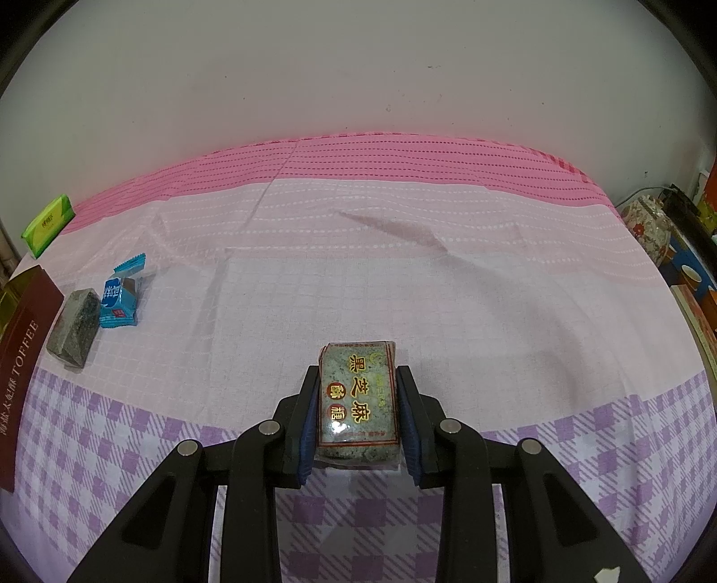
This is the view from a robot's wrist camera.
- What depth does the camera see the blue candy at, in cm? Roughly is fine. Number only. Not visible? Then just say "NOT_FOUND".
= 14
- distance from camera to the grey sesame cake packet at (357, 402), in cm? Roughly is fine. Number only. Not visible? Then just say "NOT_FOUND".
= 10
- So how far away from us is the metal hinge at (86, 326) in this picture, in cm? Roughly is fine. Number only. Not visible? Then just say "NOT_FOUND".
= NOT_FOUND
